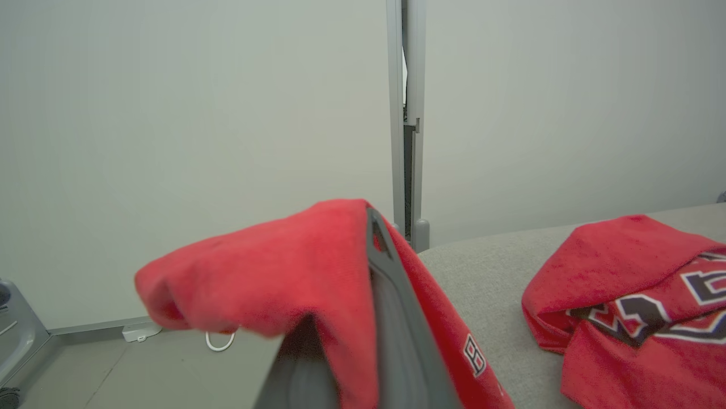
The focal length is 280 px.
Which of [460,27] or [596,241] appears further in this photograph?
[460,27]

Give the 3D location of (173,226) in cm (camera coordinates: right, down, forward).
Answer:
(-42.8, 5.4, 62.5)

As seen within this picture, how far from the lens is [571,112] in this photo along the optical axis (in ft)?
2.179

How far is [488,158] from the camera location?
26.96 inches

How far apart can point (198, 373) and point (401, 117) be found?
0.756m

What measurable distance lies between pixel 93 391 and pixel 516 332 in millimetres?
896

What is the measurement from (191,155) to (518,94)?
2.408ft

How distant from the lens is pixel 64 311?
661 mm

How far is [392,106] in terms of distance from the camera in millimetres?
602

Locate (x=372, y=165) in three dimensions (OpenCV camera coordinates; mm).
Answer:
(27, -89, 646)

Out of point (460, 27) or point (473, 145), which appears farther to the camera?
point (473, 145)

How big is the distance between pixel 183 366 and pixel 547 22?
3.751 feet

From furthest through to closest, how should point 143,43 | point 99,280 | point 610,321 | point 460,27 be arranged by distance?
point 99,280 → point 460,27 → point 143,43 → point 610,321

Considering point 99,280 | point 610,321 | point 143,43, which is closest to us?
point 610,321

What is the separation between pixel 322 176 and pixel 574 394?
0.548m

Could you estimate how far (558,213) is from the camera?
0.786 metres

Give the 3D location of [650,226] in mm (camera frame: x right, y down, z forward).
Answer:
(241, 19, 219)

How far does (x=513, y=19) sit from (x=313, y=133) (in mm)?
482

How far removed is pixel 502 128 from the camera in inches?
25.89

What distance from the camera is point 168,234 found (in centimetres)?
63.0

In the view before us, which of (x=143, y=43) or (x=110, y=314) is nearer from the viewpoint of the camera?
(x=143, y=43)

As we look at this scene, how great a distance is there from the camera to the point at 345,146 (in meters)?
0.619

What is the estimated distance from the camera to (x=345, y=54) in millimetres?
547
